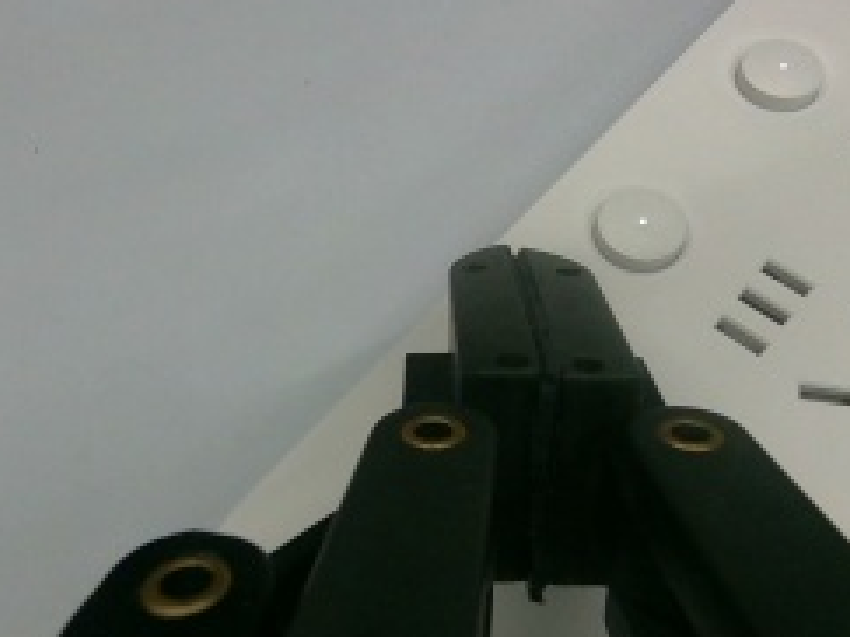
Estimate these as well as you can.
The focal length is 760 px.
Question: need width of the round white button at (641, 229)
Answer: About 14 millimeters.

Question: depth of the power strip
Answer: About 121 millimeters.

